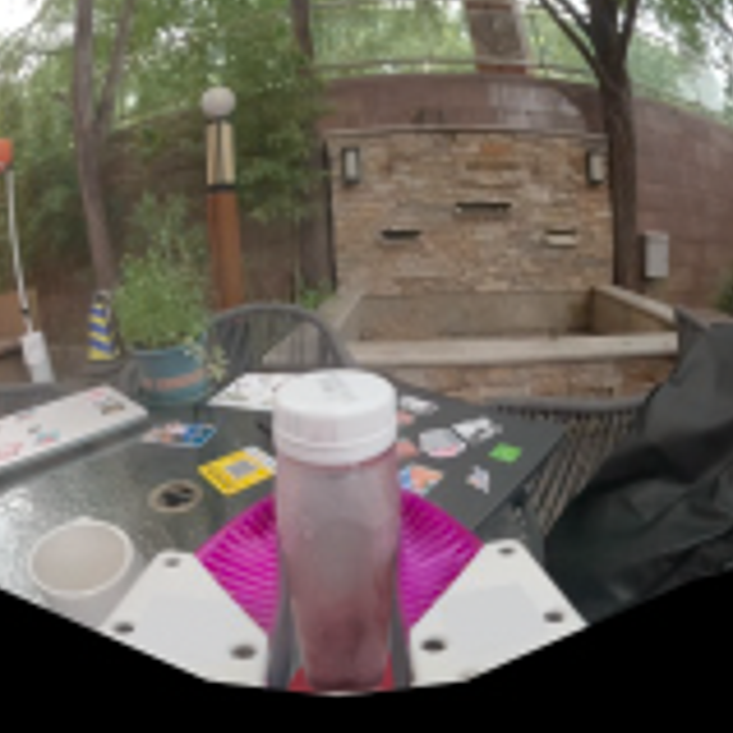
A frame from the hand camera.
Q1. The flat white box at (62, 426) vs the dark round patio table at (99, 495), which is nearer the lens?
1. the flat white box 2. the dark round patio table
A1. 2

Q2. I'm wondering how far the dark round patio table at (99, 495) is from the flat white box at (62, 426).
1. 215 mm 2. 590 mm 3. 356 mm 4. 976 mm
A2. 1

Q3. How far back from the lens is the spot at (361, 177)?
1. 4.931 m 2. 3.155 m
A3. 2

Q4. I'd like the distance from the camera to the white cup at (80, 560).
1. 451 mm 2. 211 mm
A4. 2

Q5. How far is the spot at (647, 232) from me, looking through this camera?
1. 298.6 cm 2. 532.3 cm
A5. 1

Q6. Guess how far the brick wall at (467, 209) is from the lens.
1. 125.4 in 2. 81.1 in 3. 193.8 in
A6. 1

